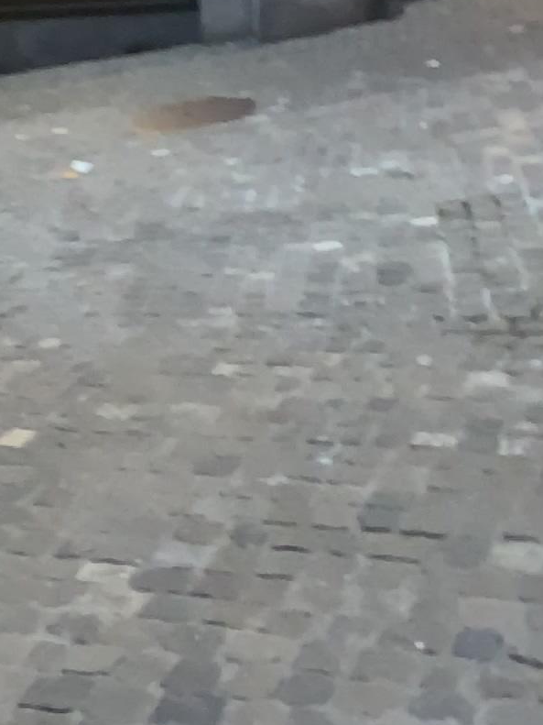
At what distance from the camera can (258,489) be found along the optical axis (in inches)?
121

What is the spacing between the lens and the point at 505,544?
273 centimetres

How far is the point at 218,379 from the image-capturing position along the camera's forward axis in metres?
3.74

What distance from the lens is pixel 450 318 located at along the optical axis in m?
4.07
